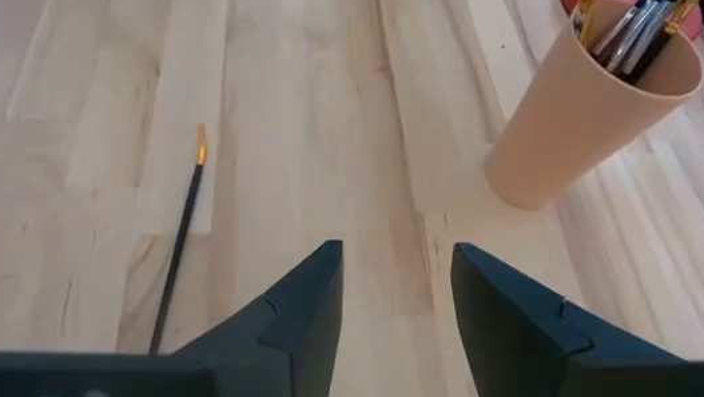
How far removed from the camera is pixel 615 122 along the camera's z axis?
9.03 inches

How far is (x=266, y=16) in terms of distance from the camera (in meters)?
0.385

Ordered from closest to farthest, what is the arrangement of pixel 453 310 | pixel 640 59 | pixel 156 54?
pixel 640 59, pixel 453 310, pixel 156 54

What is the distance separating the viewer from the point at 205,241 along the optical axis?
0.274 metres

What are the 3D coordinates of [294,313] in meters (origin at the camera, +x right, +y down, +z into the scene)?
(-0.009, 0.018, 0.069)

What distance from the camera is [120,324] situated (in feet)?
0.796

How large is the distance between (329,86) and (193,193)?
0.458ft

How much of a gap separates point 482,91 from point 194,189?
0.252 meters

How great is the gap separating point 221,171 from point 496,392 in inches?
10.12

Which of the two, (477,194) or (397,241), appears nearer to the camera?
(397,241)

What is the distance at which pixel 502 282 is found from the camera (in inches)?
3.18

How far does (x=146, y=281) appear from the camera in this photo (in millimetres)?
256

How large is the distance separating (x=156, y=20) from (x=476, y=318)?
1.222 ft

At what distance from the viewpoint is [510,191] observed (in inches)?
12.39

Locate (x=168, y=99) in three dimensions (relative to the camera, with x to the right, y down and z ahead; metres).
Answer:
(-0.134, -0.073, 0.325)

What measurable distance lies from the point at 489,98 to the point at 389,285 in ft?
0.653

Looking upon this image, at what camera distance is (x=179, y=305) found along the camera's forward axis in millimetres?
252

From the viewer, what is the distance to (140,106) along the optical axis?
318 millimetres

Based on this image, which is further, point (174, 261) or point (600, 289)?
point (600, 289)

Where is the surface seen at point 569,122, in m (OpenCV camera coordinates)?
(0.124, -0.043, 0.243)

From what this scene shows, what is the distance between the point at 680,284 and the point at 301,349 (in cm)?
35.6

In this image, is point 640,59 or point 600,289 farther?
point 600,289

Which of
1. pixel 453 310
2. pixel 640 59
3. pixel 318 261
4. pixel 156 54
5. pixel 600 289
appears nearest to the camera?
pixel 318 261
